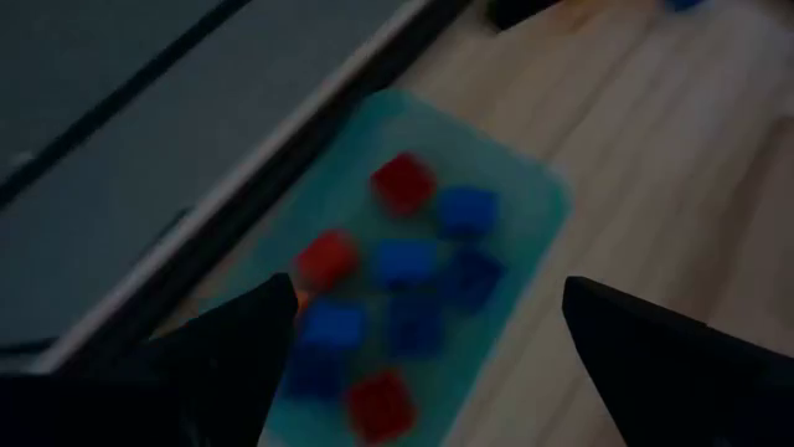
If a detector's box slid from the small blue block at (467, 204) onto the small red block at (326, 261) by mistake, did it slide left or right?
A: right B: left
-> B: left
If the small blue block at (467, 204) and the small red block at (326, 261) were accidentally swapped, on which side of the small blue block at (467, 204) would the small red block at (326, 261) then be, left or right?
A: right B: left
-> A: right
